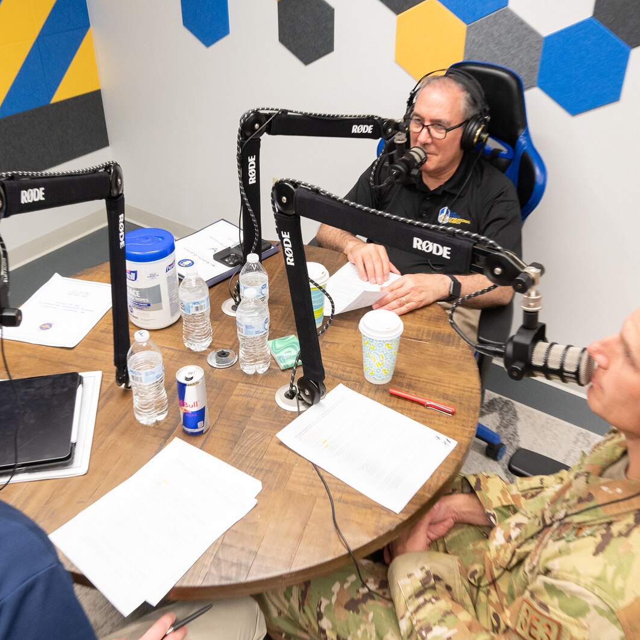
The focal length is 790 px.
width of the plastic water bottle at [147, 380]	56 mm.
